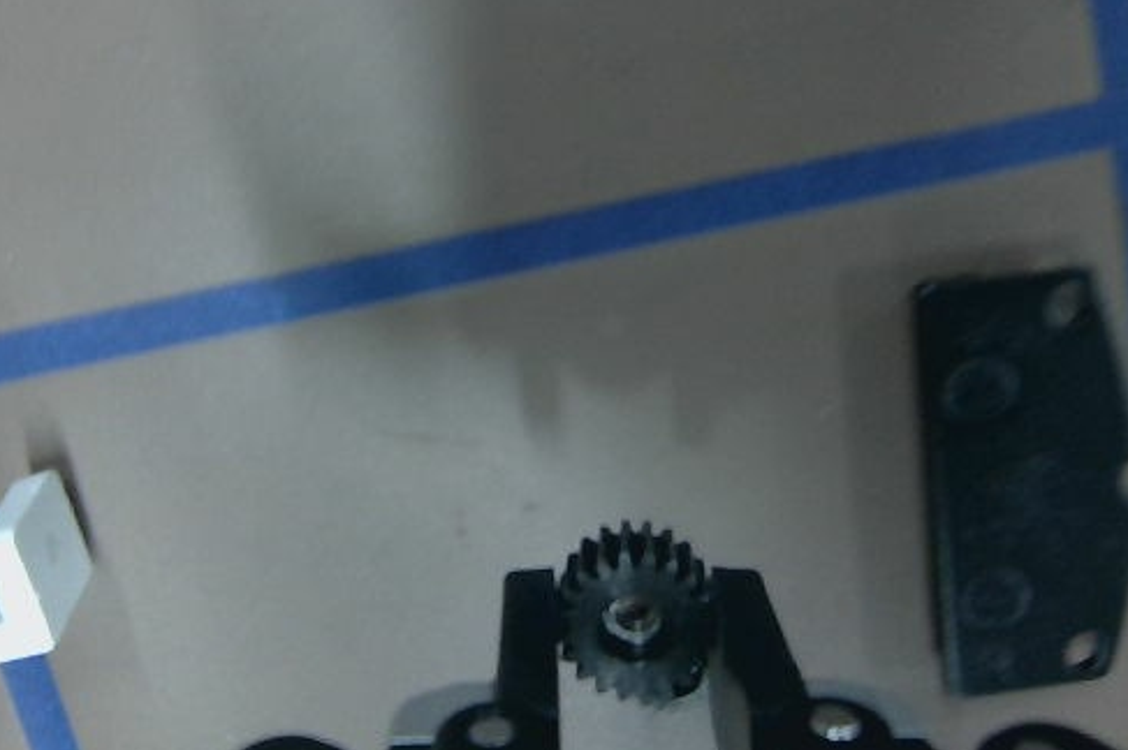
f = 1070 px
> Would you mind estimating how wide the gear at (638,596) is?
0.8 inches
